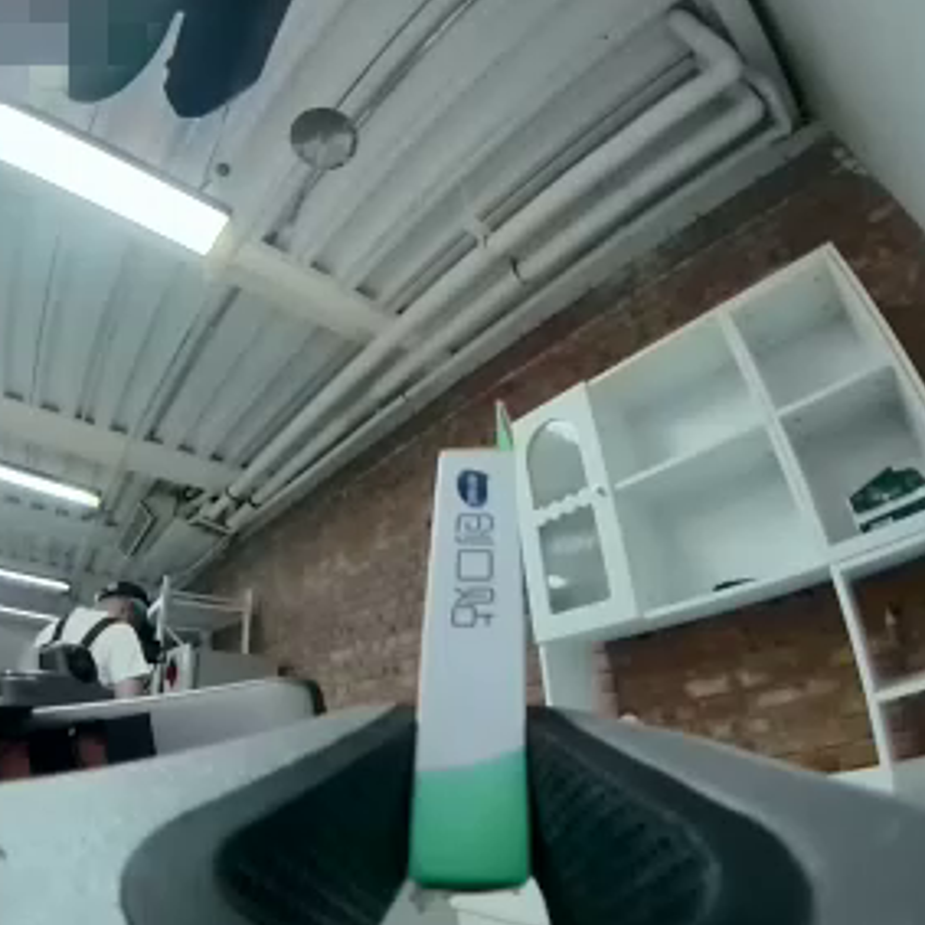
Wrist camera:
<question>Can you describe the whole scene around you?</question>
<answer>I'm looking up from a low angle inside a room with a brick wall, a pale ribbed ceiling, pipes and long bright lights. A white and green package is held between my dark gripper fingers, and behind it to the right is a white cabinet with open shelves. On the left, in the background, a person in a white top with dark straps is near a work surface.</answer>
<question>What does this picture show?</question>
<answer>It shows a gripper holding a slim white and green package in a brick-walled room with white shelving and a person in the background.</answer>
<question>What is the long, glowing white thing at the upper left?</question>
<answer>It's a ceiling light.</answer>
